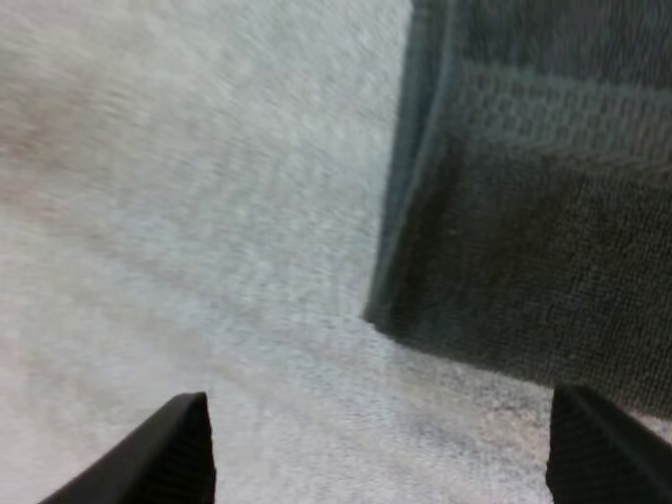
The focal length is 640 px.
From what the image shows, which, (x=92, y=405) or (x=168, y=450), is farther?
(x=92, y=405)

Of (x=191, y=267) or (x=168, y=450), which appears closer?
(x=168, y=450)

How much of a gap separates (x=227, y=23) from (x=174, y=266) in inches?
4.57

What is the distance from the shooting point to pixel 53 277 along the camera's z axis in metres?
0.343

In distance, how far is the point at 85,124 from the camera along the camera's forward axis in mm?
323

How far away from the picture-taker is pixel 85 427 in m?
0.345

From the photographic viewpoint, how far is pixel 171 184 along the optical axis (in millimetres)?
307

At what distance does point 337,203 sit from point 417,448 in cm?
11.1

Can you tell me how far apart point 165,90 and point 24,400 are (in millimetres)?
192

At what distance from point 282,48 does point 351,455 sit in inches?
7.20

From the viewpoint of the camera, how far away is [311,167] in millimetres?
277

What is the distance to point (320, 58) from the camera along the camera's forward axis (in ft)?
0.879

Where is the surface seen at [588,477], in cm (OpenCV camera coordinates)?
(3.7, 3.3, 9.8)

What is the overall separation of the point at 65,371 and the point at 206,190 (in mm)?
131

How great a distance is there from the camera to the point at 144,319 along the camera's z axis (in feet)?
1.065

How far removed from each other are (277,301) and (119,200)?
0.326ft

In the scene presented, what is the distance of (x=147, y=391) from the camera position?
0.326m

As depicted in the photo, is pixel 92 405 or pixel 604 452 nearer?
pixel 604 452

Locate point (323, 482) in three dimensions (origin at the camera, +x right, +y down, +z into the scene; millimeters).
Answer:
(-9, 104, 301)

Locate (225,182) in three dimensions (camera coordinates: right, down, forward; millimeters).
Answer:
(-54, -37, 293)

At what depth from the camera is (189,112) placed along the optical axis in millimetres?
295
